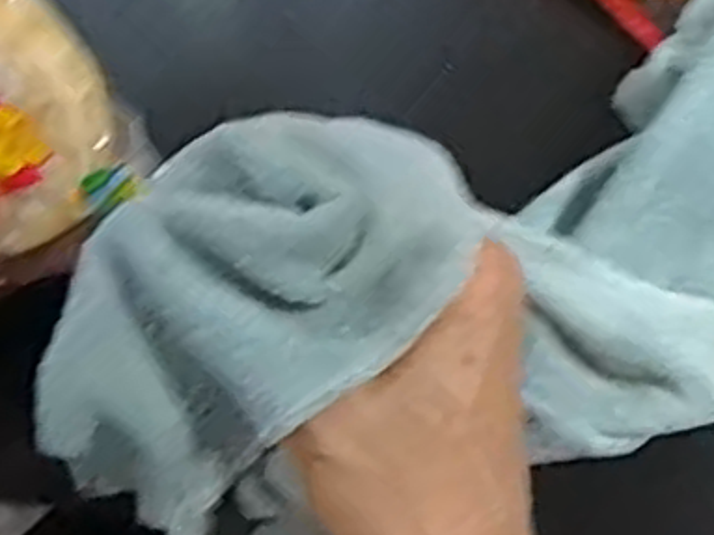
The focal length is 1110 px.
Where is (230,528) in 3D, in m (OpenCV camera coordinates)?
(-0.031, 0.068, 0.313)

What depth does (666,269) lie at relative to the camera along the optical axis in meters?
0.316

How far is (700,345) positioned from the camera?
11.89 inches

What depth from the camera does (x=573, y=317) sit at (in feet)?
0.988

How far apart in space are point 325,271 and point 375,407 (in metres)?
0.033

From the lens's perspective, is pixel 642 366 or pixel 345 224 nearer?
pixel 345 224

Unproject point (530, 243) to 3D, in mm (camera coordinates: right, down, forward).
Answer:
(48, -6, 304)

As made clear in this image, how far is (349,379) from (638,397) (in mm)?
94

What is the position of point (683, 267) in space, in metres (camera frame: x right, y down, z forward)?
(0.095, 0.001, 0.315)

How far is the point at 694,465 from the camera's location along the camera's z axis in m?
1.006

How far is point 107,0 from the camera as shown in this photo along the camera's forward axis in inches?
16.50

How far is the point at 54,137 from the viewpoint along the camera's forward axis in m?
0.264

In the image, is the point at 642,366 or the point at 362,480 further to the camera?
the point at 642,366

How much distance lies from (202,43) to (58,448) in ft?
0.655

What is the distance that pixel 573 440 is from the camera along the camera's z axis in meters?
0.302

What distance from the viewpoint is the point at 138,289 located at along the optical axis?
26.9 cm

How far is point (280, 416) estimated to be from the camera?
258 millimetres

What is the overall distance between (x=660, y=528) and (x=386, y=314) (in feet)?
2.716

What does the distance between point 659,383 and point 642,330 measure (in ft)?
0.050
